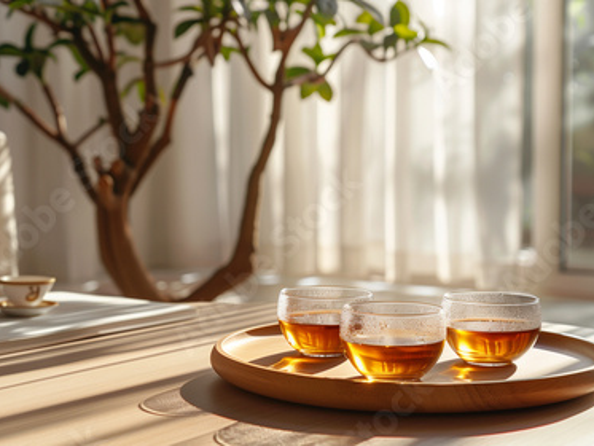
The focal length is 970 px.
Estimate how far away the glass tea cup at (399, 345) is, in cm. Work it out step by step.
Edges: (339, 335), (445, 335)
Actual span ~ 8.2 cm
Span in the image = 445 - 339 = 106 px
Distance = focal length * actual span / span in the image = 970 * 8.2 / 106 = 75.0 cm
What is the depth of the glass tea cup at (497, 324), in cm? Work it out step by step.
Edges: (445, 327), (540, 327)
Actual span ~ 8.1 cm
Span in the image = 540 - 445 = 95 px
Distance = focal length * actual span / span in the image = 970 * 8.1 / 95 = 82.7 cm
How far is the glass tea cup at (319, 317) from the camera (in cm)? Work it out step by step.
Edges: (278, 297), (372, 296)
Actual span ~ 8.5 cm
Span in the image = sqrt((372 - 278)**2 + (297 - 296)**2) = 94 px
Distance = focal length * actual span / span in the image = 970 * 8.5 / 94 = 87.7 cm
